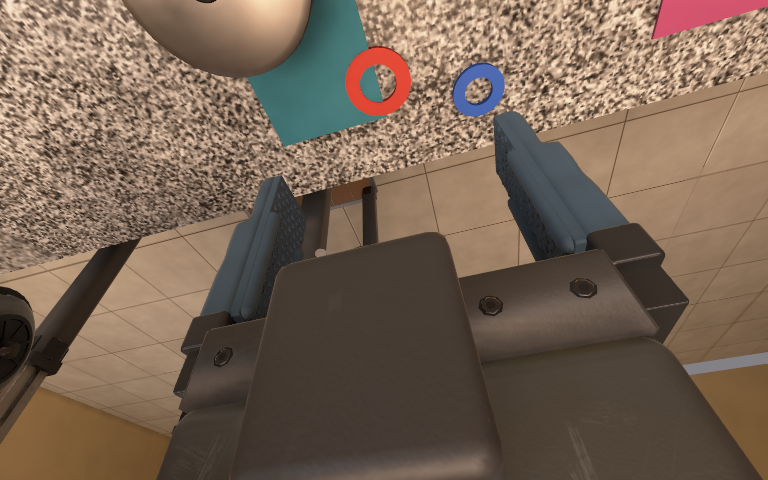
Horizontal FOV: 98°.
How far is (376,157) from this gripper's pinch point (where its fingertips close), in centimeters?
42.0

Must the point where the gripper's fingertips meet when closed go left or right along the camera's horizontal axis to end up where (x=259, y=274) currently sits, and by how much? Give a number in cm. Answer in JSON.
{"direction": "left", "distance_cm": 4.4}

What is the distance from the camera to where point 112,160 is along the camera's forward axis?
0.540m

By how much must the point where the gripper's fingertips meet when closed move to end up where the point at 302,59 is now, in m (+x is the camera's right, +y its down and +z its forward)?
(-0.111, -0.208, 0.289)

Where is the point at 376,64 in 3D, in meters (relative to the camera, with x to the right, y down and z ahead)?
(-0.010, -0.241, 0.460)

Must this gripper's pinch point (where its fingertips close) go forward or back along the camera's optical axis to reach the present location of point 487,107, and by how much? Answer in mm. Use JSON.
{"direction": "forward", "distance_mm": 347}

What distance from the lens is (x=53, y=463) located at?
2756mm

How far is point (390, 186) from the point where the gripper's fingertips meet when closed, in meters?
1.414

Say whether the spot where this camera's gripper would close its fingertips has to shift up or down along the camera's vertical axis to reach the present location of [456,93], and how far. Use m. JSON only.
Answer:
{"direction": "up", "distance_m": 0.181}

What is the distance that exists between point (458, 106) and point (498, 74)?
6.7 centimetres

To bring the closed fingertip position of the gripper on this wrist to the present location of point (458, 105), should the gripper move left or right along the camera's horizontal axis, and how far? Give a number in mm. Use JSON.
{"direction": "right", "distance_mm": 108}

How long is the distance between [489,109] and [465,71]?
0.071 metres

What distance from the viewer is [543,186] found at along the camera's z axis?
10.2cm

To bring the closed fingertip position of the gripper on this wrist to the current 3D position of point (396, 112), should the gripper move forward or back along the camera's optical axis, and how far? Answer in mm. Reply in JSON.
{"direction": "forward", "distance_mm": 354}

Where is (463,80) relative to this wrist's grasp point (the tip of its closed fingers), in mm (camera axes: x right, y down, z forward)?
(110, -194, 318)

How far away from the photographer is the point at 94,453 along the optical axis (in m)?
3.061

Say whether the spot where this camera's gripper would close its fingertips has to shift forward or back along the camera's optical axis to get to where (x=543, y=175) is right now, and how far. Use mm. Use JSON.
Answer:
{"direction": "back", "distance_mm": 50}

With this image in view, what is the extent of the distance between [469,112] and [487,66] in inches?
2.59

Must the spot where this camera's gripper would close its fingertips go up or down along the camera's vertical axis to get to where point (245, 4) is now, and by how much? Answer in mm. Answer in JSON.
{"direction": "up", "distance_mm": 186}

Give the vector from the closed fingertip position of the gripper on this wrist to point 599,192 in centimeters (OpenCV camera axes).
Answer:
(5.7, 1.8, -6.2)
